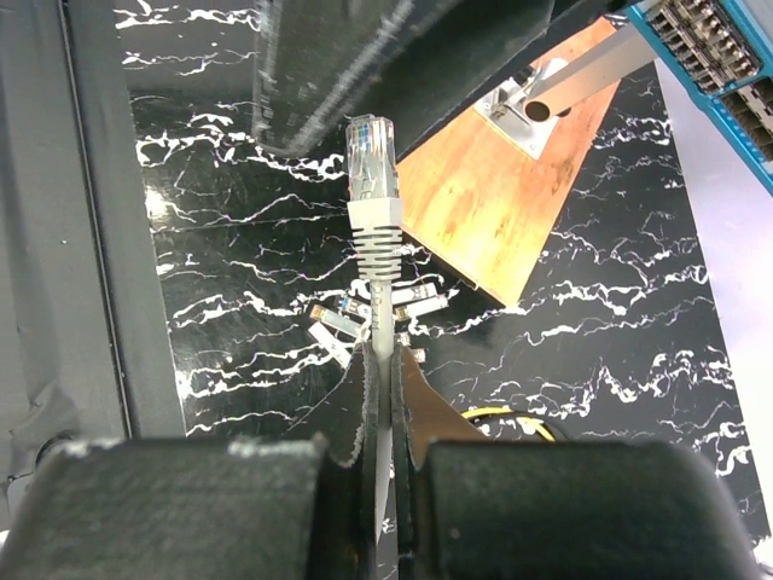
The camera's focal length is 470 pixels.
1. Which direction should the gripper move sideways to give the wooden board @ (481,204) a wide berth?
left
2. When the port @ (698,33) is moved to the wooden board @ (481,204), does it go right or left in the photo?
left
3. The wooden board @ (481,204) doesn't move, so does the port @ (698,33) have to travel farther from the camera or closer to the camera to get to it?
farther
